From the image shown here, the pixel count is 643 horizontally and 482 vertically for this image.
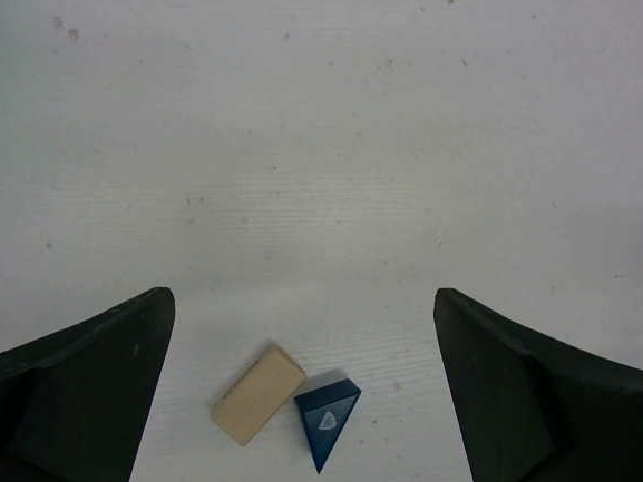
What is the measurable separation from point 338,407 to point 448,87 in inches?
9.40

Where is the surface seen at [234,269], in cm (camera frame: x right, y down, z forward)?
(-5.7, 1.9, 28.5)

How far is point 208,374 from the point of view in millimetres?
280

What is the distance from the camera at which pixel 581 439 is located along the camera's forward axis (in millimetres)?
66

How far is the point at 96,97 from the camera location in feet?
0.889

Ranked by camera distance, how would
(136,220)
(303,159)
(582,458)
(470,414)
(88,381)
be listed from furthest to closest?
(303,159)
(136,220)
(470,414)
(88,381)
(582,458)

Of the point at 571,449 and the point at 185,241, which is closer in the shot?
the point at 571,449

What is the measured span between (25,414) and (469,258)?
0.293 m

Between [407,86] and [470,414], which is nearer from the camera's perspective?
[470,414]

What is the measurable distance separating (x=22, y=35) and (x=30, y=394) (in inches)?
10.77

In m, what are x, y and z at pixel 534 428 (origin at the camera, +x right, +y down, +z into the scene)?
(0.040, 0.036, 0.081)

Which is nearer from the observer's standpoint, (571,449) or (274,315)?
(571,449)

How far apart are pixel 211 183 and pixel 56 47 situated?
4.88 inches

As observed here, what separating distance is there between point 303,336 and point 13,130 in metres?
0.220

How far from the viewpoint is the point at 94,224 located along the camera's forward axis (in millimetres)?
269

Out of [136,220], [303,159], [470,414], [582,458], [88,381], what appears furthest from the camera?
[303,159]

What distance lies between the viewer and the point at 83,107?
269 millimetres

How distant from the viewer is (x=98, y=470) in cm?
10.0

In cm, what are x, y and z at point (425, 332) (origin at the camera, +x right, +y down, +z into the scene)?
(7.4, 6.6, 31.1)

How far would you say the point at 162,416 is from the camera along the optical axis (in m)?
0.273

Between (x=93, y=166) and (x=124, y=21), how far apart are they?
0.095 meters

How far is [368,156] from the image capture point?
306mm

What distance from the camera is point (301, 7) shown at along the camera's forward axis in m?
0.300
